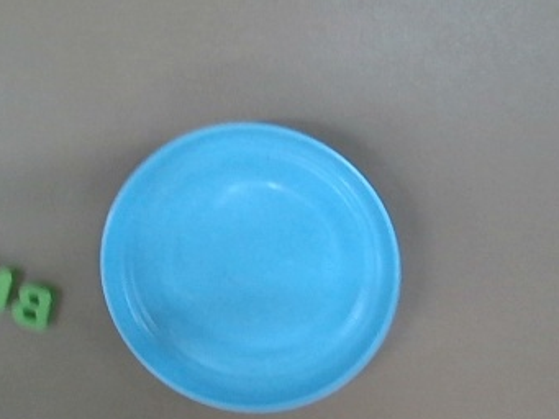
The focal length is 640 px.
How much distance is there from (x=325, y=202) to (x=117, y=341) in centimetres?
18.3

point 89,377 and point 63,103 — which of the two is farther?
point 89,377

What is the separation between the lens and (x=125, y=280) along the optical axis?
0.44 meters

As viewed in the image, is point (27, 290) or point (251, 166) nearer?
point (251, 166)

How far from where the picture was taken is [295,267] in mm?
439

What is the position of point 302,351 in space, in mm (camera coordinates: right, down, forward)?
(17, 101, 447)

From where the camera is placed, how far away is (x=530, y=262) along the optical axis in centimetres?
42.8

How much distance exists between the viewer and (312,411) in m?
0.46

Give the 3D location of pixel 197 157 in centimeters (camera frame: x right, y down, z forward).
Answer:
(-5.3, -3.3, 42.7)

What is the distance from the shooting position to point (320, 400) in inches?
18.12

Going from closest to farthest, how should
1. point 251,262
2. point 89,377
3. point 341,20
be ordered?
point 341,20, point 251,262, point 89,377

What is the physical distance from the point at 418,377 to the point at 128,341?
207mm

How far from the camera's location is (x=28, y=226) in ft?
1.49

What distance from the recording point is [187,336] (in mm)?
454

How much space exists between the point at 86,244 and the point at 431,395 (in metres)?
0.27

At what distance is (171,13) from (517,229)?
0.27 metres

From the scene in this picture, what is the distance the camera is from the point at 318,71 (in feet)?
1.37
